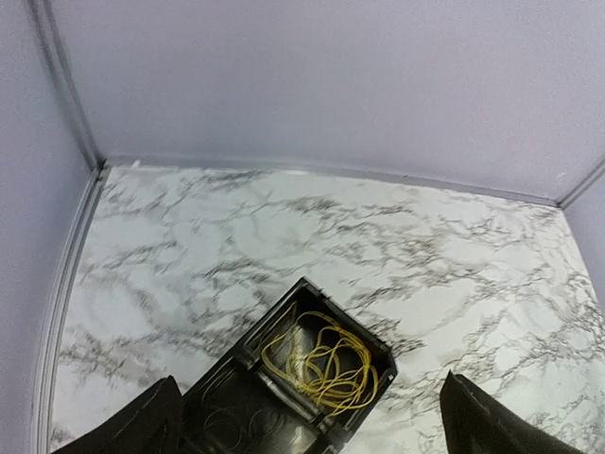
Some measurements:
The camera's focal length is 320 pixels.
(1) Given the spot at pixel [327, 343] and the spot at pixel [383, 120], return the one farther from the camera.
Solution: the spot at pixel [383, 120]
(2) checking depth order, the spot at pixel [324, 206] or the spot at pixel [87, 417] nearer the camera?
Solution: the spot at pixel [87, 417]
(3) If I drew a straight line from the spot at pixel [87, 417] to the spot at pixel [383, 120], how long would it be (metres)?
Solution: ~0.648 m
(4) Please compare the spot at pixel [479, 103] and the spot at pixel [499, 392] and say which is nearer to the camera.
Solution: the spot at pixel [499, 392]
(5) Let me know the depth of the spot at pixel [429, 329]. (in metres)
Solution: ~0.462 m
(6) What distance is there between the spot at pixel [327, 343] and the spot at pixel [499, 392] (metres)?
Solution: ~0.310 m
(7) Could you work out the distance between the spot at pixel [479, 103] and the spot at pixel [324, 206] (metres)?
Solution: ~0.339 m
